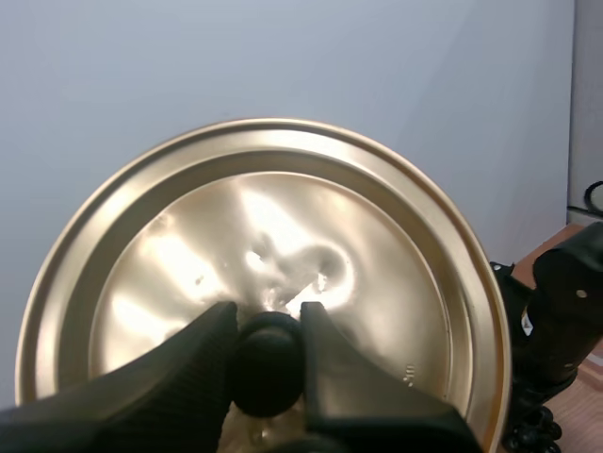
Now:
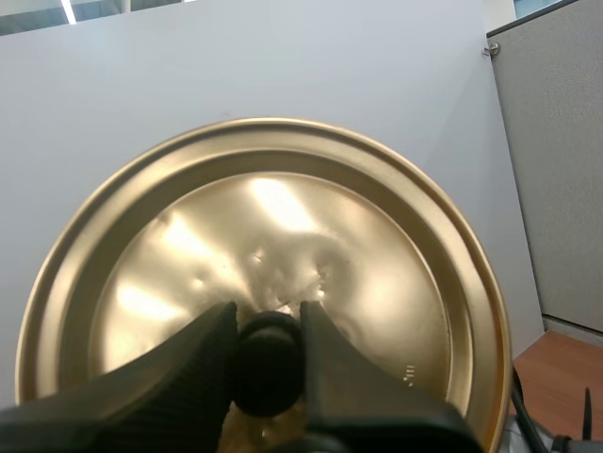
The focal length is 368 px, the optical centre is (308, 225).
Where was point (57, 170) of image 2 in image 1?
out of view
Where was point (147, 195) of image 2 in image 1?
moved
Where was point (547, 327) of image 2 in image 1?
[570, 219]
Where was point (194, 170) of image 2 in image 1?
moved
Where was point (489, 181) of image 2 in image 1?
[543, 38]
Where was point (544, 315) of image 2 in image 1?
[569, 207]
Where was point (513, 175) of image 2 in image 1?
[572, 31]
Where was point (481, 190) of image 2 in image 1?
[532, 49]
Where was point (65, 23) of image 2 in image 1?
out of view
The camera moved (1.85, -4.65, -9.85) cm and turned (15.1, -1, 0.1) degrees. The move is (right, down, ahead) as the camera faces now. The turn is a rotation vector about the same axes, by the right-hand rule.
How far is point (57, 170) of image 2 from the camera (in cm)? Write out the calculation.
In image 1: out of view, so can't triangulate
Estimated depth ≈ 39.2 cm
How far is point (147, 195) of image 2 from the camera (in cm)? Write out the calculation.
In image 1: it moved, so can't triangulate
Estimated depth ≈ 13.5 cm
